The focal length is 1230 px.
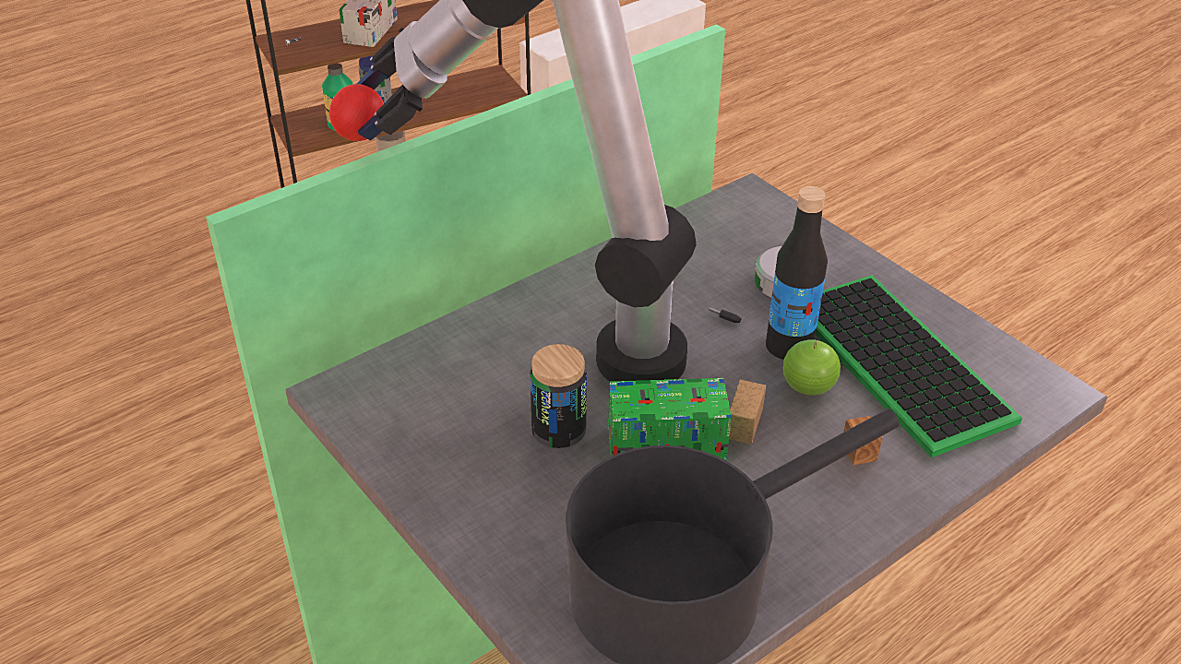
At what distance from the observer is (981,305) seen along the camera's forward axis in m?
3.08

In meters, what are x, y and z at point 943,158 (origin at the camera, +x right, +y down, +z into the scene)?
(1.036, -0.510, 3.598)

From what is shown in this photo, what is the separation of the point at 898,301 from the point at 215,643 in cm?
145.0

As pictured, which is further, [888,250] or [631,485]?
[888,250]

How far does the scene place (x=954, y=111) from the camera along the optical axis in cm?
380.3

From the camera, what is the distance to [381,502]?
53.43 inches

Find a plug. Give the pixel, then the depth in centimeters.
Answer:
(727, 315), 158.4 centimeters

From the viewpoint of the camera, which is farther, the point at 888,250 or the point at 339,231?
the point at 888,250

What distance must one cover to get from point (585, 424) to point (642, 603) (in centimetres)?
33.6

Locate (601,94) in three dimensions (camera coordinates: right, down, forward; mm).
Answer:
(11, -247, 1276)

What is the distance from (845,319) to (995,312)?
164.2 cm

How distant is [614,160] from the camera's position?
4.326ft

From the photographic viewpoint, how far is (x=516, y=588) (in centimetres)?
126.2

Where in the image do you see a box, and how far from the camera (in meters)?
(669, 415), 1.351 meters

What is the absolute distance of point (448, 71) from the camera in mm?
1434

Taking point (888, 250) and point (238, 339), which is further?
point (888, 250)

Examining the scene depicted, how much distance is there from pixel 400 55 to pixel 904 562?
5.083 feet

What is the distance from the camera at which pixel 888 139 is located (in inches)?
144.62

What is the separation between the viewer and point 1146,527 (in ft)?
8.31
